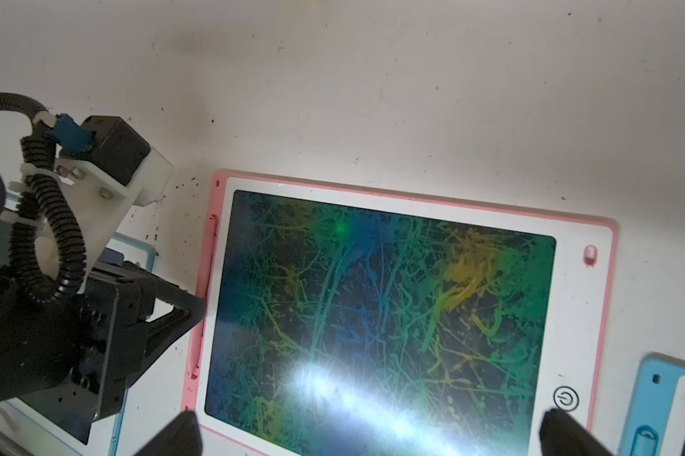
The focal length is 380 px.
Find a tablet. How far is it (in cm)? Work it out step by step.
Pixel: (404, 321)
Edge pixels: (191, 339), (592, 395)
Span in pixels = sqrt((592 - 191)**2 + (395 - 339)**2) = 405 px
Real span ~ 28.0 cm
Distance = focal length * real span / span in pixels = 380 * 28.0 / 405 = 26.3 cm
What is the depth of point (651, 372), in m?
0.198
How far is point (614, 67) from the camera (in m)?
0.213
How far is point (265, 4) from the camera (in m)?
0.298
